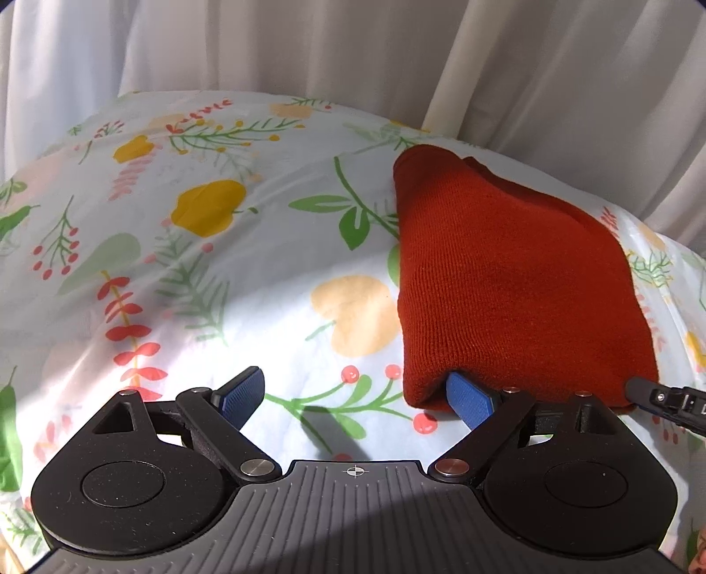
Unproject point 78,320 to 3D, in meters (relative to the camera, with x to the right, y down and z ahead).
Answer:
(-0.204, 0.022, 0.180)

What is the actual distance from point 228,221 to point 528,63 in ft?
1.501

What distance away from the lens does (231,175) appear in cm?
30.3

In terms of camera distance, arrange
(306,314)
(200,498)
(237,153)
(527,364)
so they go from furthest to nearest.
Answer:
(237,153)
(306,314)
(527,364)
(200,498)

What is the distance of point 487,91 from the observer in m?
0.396

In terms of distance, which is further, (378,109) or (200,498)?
(378,109)

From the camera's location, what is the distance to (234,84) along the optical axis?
45.4 centimetres

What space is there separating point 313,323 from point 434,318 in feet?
0.273

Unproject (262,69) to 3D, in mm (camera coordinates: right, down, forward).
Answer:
(-149, -363, 436)

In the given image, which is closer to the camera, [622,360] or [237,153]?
[622,360]

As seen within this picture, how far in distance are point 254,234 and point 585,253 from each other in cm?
28.3

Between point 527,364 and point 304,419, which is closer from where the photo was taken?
point 527,364

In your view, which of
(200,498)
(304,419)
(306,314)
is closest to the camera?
(200,498)

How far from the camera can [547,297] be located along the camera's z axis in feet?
0.607

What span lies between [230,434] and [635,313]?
28.7 centimetres

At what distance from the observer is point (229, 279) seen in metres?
0.228

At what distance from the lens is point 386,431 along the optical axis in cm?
17.6

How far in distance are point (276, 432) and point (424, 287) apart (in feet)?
0.387

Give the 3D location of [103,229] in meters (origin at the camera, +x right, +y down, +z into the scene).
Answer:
(-0.234, -0.058, 0.238)

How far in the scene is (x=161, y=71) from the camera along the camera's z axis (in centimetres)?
43.2

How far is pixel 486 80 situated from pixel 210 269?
44.8 centimetres

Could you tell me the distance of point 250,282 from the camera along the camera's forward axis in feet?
0.751

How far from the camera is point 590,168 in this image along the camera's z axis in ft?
1.410
